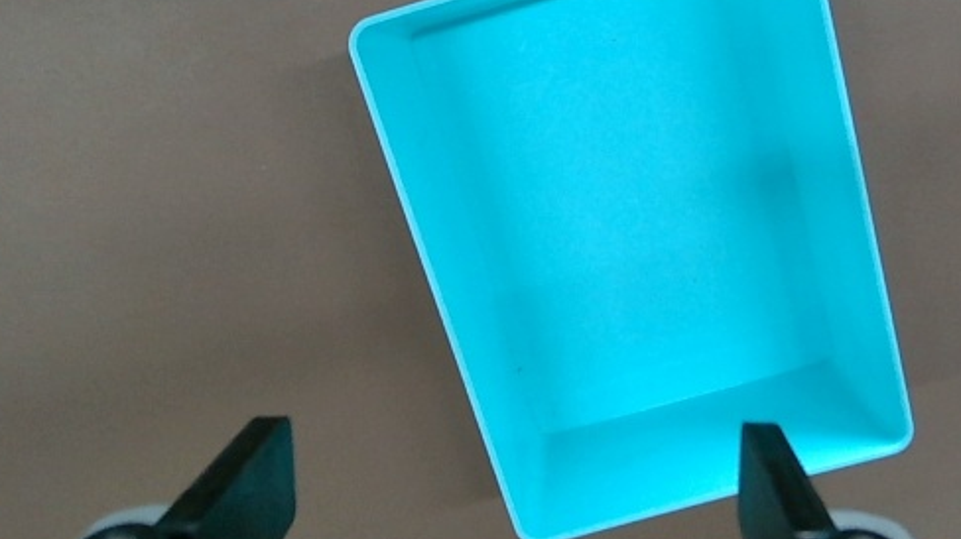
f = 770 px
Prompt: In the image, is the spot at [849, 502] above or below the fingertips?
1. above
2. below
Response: 2.

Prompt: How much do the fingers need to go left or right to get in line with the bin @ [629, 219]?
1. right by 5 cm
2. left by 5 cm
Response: 1.

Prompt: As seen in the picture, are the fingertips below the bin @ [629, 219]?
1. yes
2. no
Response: 1.

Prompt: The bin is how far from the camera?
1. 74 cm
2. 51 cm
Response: 2.

